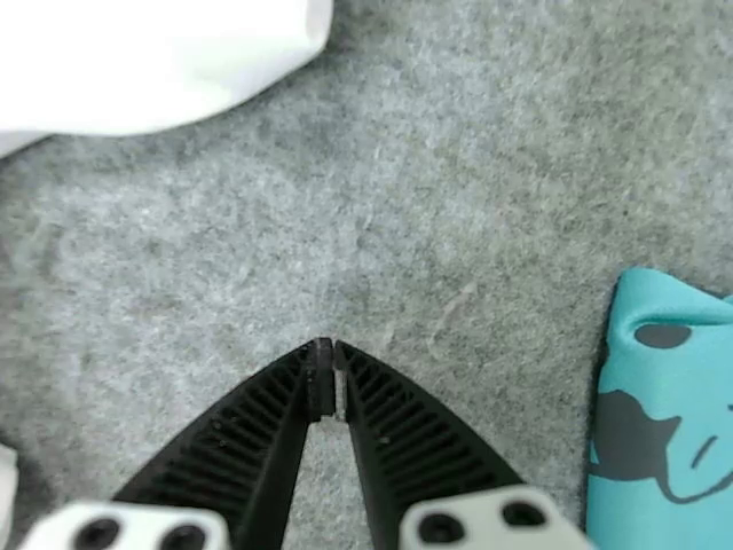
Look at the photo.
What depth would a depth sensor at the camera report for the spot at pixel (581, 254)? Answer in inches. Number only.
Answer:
5.5
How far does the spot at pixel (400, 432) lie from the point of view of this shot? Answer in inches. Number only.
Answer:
3.7
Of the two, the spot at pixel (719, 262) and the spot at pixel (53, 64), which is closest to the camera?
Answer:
spot at pixel (53, 64)
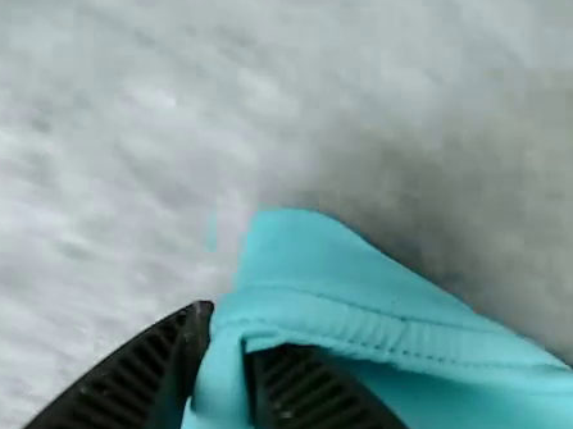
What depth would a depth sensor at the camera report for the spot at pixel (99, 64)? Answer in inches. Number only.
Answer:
5.1
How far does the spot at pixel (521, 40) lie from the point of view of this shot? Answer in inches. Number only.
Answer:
5.1
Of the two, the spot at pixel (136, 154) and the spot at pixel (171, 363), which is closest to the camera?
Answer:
spot at pixel (171, 363)
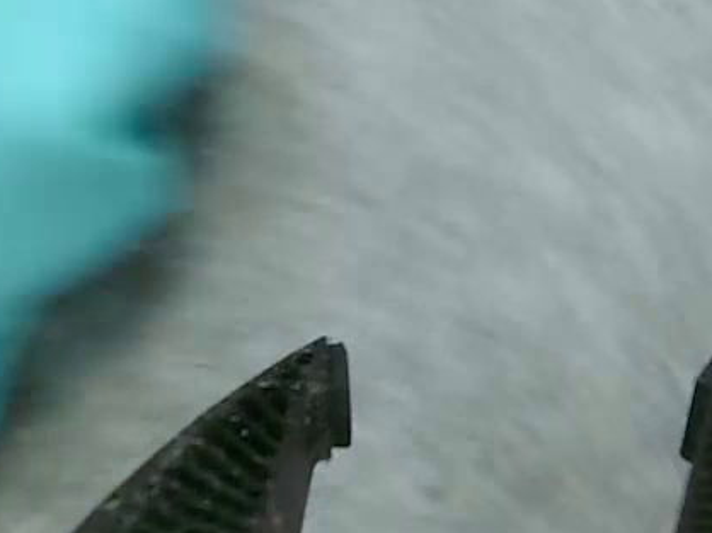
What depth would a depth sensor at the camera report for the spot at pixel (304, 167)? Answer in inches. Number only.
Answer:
8.0
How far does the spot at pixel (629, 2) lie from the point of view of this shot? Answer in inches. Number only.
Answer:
8.8
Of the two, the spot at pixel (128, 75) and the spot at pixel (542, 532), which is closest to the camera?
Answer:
spot at pixel (128, 75)
